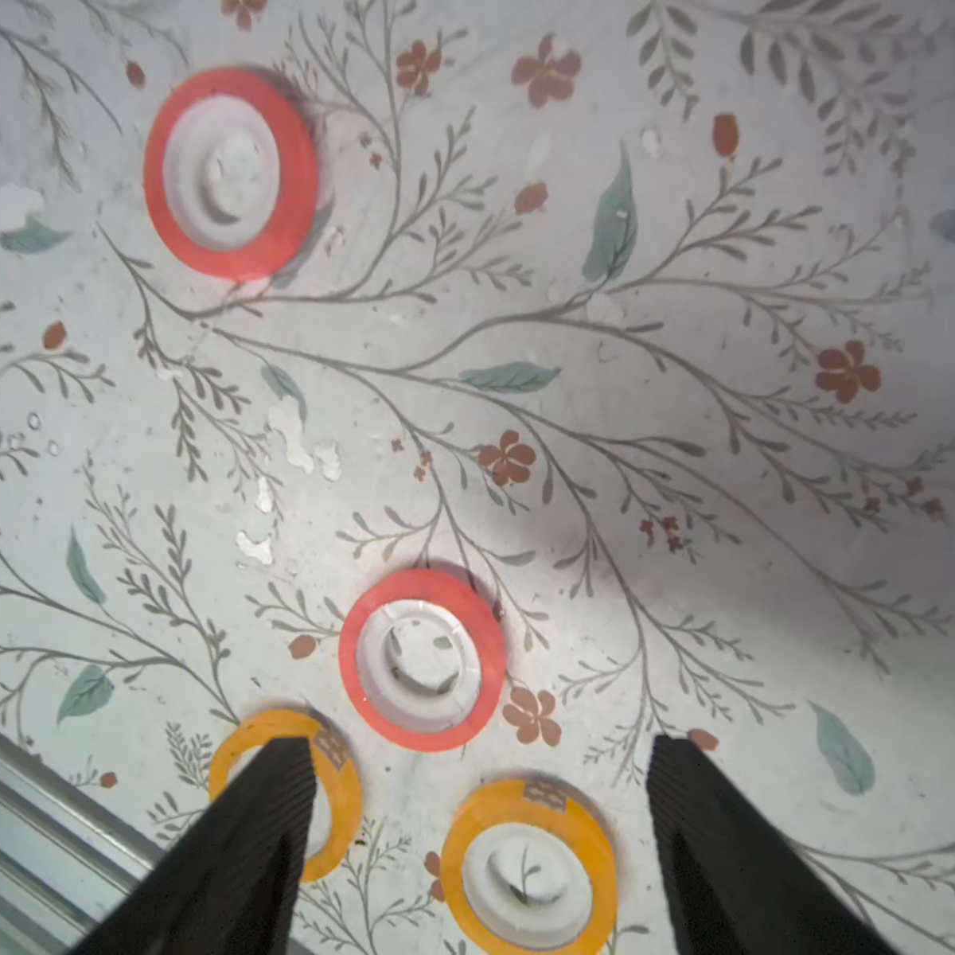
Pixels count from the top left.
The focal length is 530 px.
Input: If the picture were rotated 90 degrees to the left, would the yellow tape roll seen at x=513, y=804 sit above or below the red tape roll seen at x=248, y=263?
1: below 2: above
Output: 2: above
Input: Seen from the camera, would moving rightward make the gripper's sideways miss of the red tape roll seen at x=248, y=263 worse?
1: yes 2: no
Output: 1: yes
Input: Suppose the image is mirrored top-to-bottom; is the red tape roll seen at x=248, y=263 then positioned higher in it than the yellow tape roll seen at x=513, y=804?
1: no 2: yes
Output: 1: no
